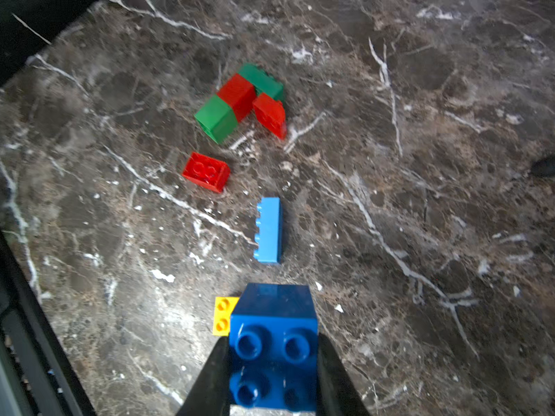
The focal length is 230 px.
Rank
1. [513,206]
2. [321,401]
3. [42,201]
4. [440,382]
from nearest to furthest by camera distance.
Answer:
[321,401], [440,382], [513,206], [42,201]

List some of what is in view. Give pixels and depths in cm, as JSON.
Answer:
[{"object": "light blue brick", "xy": [269, 231], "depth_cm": 23.9}]

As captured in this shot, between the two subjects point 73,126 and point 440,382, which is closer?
point 440,382

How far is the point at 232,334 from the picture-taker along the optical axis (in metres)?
0.082

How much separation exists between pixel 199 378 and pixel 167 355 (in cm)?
22.8

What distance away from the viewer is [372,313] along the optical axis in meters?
0.236

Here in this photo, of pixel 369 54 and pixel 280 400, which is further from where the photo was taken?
pixel 369 54

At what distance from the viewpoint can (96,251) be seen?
0.950ft

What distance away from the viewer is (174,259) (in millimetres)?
275

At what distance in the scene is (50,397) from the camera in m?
0.245

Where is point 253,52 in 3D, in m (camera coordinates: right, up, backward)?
(-0.036, 0.214, -0.350)

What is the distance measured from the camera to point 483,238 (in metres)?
0.244

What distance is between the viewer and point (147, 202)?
30.1 centimetres

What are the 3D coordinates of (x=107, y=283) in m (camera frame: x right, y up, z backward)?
(-0.209, -0.086, -0.276)

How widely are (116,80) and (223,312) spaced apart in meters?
0.383

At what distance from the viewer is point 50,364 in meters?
0.255

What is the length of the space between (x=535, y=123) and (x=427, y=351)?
0.262 meters

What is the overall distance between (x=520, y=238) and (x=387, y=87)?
0.209 meters
